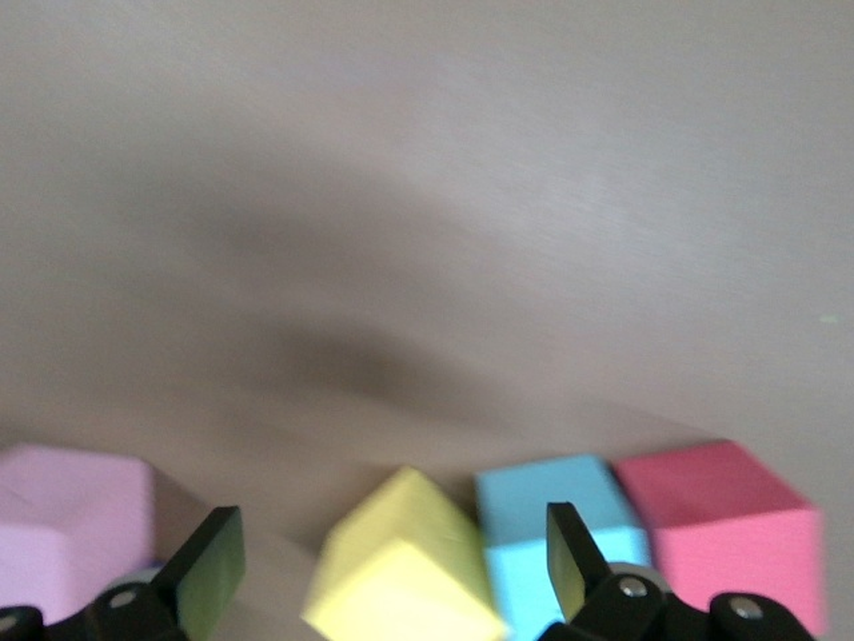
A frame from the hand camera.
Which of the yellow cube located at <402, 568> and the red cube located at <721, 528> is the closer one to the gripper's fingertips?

The yellow cube

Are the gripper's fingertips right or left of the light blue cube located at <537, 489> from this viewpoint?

Left

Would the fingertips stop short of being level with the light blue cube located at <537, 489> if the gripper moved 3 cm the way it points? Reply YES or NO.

YES

